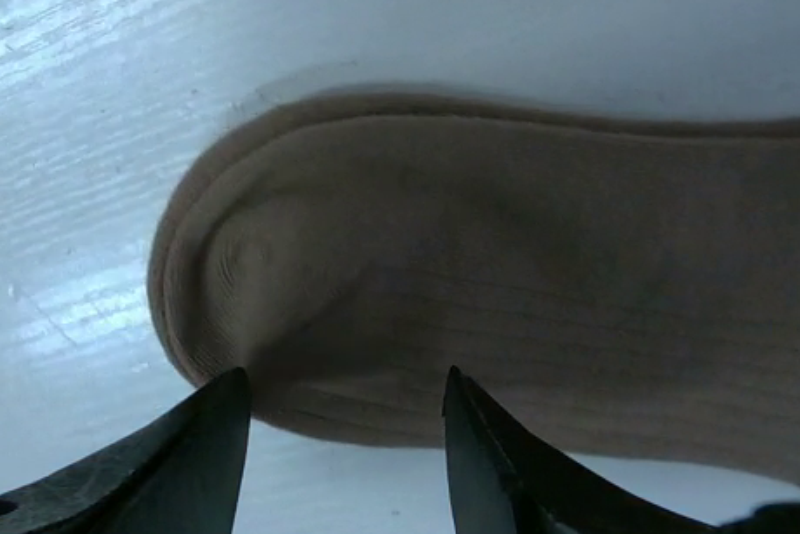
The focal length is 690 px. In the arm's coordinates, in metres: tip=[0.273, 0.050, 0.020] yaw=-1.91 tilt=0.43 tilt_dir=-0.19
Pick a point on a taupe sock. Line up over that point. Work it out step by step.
Taupe sock: pixel (546, 293)
Spot straight below the gripper: (347, 377)
Offset right in the picture ≈ 0.042 m
Offset up in the picture ≈ 0.022 m
Picture right, in the arm's axes = (cos(yaw), sin(yaw)) = (cos(-1.91), sin(-1.91)) = (-0.333, -0.943)
Picture up, in the arm's axes = (-sin(yaw), cos(yaw)) = (0.943, -0.333)
Move = offset right × picture right + offset up × picture up = 0.042 × (-0.333, -0.943) + 0.022 × (0.943, -0.333) = (0.007, -0.047) m
Target = tip + move = (0.273, 0.050) + (0.007, -0.047) = (0.280, 0.003) m
Distance to move = √(0.007² + (-0.047)²) = 0.048 m
Lined up before the move (within 0.02 m)? 0.048 ≥ 0.02, so no
